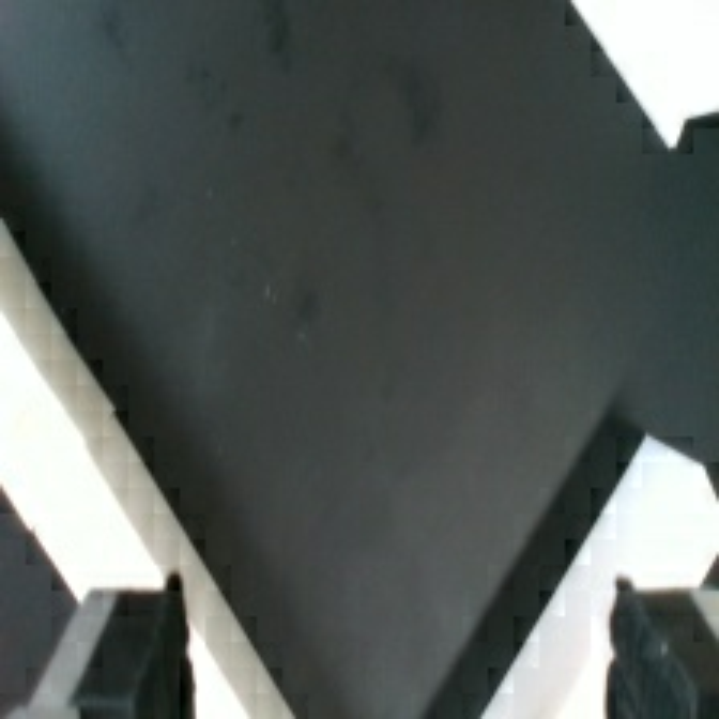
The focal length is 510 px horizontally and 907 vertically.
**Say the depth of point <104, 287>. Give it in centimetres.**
Close to 17.6 cm.

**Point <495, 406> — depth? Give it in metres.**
0.206 m, roughly.

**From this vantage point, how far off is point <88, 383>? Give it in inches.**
Looks like 6.8 in.

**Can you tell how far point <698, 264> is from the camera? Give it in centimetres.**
21.9 cm or so.

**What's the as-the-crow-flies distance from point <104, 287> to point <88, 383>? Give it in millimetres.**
~19 mm

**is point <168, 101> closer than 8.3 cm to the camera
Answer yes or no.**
no

